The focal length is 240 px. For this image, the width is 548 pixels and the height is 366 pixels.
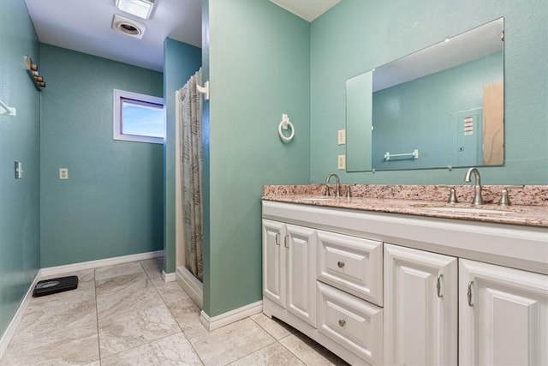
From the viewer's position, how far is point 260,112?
1787 millimetres

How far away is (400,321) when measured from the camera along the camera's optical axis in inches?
39.5

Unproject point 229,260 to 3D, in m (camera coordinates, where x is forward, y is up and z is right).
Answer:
(1.67, -0.53, -0.31)

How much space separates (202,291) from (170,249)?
767mm

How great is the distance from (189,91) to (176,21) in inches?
24.5

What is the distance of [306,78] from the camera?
2.09 m

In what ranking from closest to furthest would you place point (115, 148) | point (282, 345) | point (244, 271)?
point (282, 345) < point (244, 271) < point (115, 148)

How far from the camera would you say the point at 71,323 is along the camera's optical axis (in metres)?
1.67

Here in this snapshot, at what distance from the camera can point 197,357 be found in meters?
1.34

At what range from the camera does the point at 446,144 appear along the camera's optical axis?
1392mm

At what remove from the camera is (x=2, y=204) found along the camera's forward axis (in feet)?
4.83

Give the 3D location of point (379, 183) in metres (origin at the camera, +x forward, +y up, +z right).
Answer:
(1.69, -0.01, 0.73)

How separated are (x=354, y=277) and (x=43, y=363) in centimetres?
170

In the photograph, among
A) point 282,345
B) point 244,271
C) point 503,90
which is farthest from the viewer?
point 244,271

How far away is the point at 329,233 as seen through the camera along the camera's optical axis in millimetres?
1287

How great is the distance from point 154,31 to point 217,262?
224 cm

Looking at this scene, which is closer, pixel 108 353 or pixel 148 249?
pixel 108 353

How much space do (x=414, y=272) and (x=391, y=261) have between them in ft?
0.30

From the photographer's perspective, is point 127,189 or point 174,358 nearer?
point 174,358

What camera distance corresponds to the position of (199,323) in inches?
65.4

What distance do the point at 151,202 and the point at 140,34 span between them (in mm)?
1881

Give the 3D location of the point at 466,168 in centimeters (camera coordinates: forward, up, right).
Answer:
(132, 8, 104)
